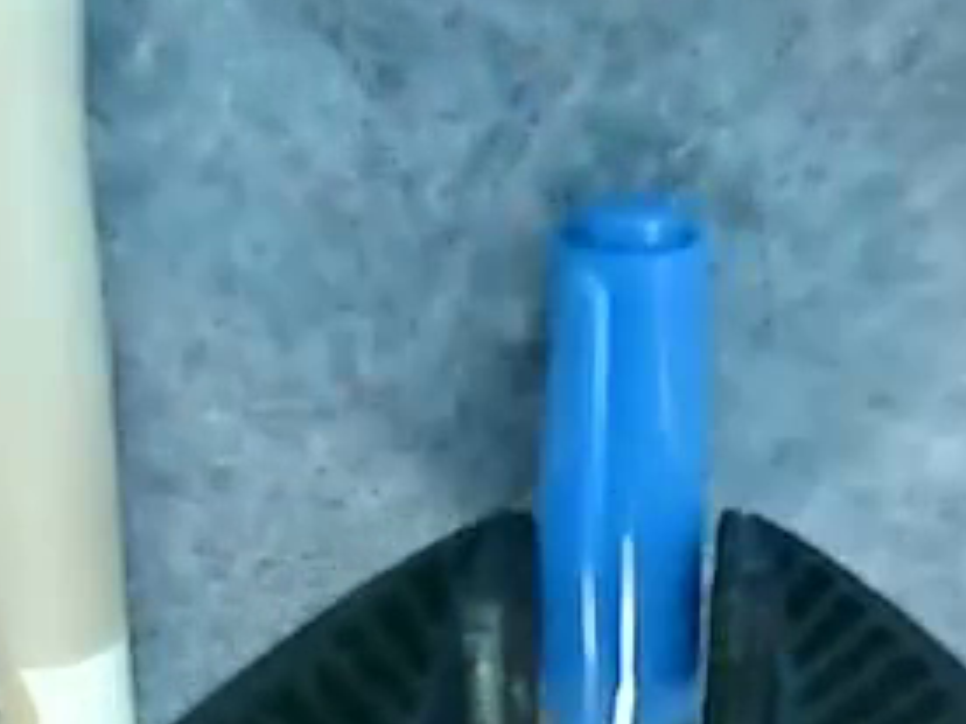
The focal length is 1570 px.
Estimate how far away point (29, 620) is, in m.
0.121
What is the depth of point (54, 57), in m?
0.114
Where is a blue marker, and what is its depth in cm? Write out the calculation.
Pixel: (628, 295)
Edge pixels: (544, 648), (698, 652)
Span in pixels = sqrt((698 - 544)^2 + (652 - 648)^2) = 154 px
Real span ≈ 1.1 cm
Distance from the camera = focal length * real span / span in pixels = 1570 * 1.1 / 154 = 11.2 cm
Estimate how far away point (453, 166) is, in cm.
12.1
